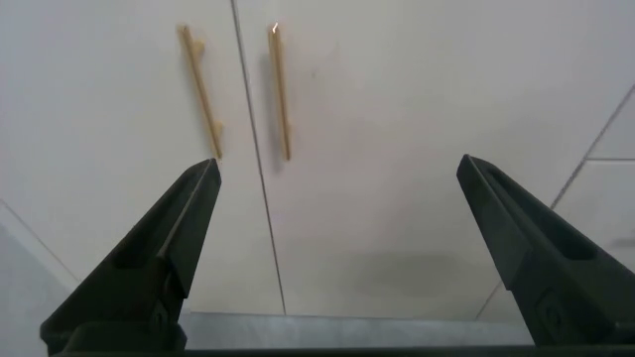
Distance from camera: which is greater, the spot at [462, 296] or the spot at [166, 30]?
the spot at [462, 296]

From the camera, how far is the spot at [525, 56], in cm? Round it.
30 cm

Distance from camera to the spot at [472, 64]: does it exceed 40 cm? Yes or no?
no

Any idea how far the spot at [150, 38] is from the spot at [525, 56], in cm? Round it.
35 cm

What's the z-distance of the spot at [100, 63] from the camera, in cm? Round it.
31 cm

